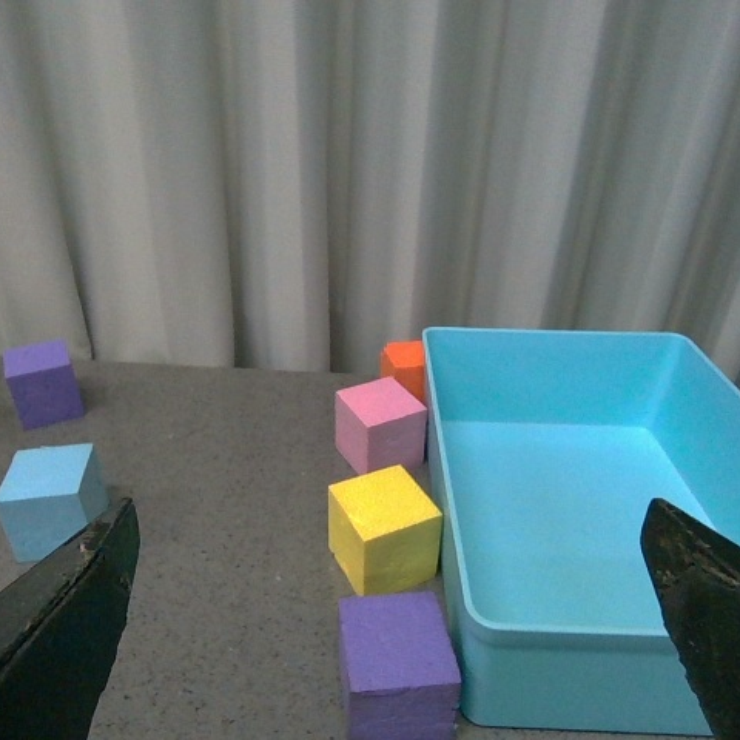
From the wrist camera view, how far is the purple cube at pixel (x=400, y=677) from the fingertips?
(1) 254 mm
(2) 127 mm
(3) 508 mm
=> (1) 254 mm
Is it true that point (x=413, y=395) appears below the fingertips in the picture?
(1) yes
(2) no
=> (2) no
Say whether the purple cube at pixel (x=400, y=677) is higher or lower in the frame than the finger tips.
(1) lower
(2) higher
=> (1) lower
